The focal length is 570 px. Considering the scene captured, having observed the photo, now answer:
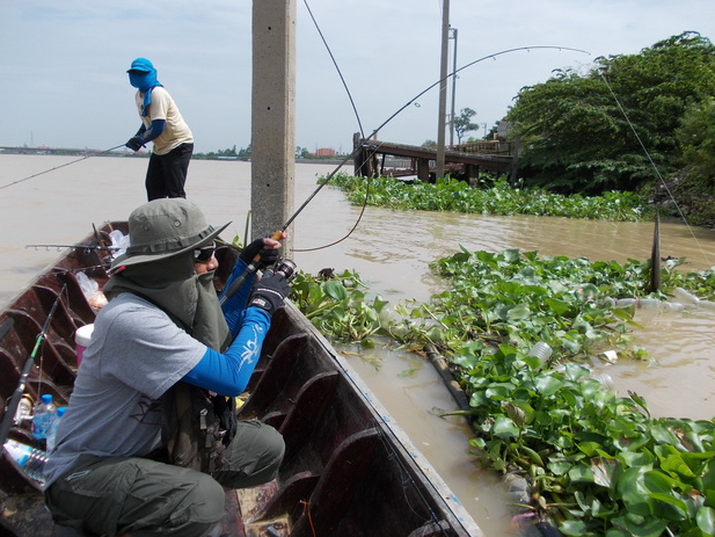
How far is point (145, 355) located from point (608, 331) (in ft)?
15.5

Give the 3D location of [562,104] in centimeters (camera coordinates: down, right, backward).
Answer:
(-571, 716, -2004)

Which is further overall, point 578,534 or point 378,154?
point 378,154

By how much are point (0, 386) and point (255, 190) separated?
129 inches

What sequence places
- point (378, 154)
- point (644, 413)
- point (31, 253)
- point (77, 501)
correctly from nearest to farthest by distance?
point (77, 501) → point (644, 413) → point (31, 253) → point (378, 154)

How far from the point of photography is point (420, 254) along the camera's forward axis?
9.45 m

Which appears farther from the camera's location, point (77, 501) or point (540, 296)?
point (540, 296)

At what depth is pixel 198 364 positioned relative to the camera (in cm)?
178

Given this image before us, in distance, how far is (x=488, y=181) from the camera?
23.4m

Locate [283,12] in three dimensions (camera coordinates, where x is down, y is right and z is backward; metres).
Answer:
(-2.33, -0.67, -5.21)

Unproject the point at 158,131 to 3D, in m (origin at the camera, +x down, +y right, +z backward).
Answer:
(-1.24, -1.81, -5.20)

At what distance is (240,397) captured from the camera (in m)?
3.64

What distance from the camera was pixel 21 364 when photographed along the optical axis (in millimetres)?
3432

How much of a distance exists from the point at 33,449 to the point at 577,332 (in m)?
3.98

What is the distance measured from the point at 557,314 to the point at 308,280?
2.49 metres

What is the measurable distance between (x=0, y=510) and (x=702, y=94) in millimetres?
20341

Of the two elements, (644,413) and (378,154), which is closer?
(644,413)

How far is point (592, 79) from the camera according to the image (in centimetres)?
2068

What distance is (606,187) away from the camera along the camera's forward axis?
1906cm

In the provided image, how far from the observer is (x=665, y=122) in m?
18.7

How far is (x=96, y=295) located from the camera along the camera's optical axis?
503 centimetres

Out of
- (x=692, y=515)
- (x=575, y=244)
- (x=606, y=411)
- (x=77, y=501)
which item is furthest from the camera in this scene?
(x=575, y=244)

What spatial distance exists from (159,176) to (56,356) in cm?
255
